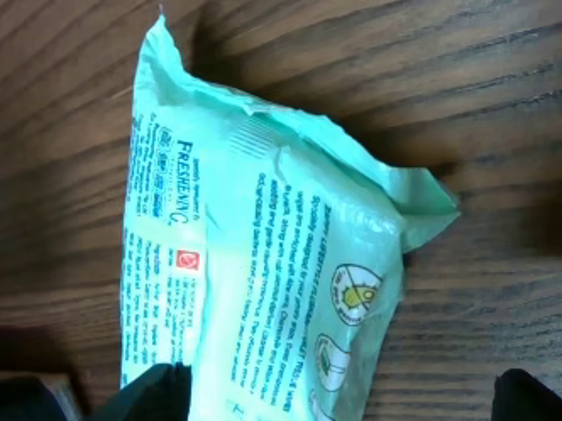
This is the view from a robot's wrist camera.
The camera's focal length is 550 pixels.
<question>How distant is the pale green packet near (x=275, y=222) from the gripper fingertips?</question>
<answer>I estimate 3.5 cm.</answer>
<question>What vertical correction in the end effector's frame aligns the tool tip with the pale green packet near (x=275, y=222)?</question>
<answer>The gripper should go 2.1 cm up.</answer>
